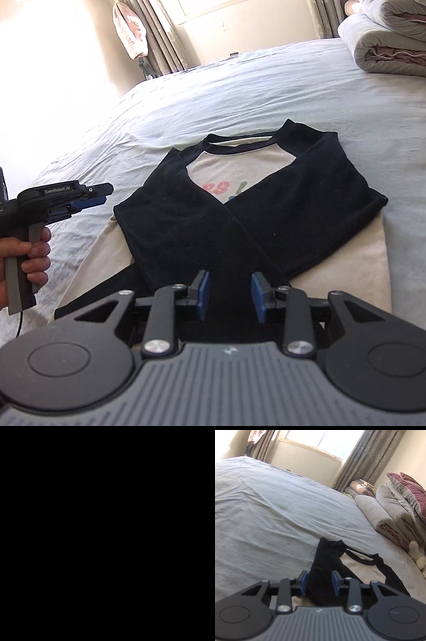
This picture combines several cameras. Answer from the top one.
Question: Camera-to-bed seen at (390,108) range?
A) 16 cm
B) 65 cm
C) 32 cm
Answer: C

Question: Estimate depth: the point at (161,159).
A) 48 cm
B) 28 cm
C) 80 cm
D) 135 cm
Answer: A

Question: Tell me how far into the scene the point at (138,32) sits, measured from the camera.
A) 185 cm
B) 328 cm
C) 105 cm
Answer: A

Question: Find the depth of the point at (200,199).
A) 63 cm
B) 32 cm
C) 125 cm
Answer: B

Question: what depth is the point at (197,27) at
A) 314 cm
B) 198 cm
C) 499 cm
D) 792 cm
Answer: B

